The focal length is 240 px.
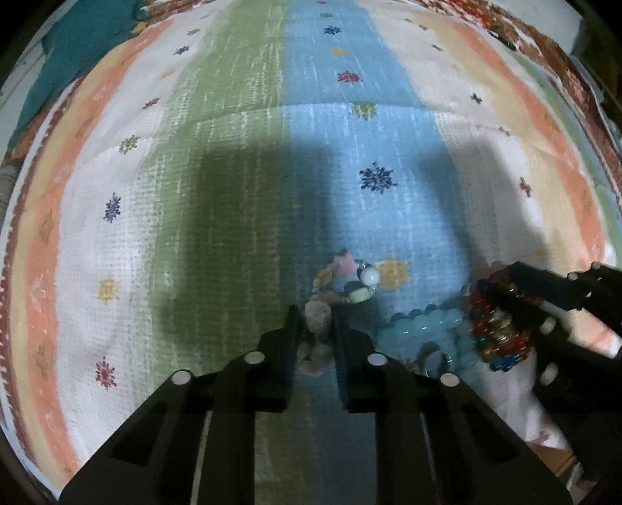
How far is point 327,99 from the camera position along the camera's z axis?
154 millimetres

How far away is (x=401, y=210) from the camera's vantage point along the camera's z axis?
13.4cm

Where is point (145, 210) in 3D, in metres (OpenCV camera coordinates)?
(-0.112, -0.030, 0.126)

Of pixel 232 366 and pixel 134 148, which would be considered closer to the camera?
pixel 232 366

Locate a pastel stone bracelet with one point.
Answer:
(350, 280)

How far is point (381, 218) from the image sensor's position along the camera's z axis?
0.436ft

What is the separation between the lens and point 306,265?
125mm

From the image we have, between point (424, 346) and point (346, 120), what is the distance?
0.155 meters

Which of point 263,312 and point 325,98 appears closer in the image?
point 263,312

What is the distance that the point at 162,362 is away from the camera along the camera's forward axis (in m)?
0.105

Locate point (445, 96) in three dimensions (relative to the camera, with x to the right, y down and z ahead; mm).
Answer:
(123, -152, 163)

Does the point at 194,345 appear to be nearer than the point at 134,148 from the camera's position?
Yes

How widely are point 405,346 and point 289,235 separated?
8.7 centimetres

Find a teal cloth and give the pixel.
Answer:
[70,51]

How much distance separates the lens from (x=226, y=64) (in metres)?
0.166

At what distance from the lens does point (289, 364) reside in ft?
0.257

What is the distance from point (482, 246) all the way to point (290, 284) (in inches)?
4.93

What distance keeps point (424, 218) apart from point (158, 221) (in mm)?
165

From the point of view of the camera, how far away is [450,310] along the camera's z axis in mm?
120
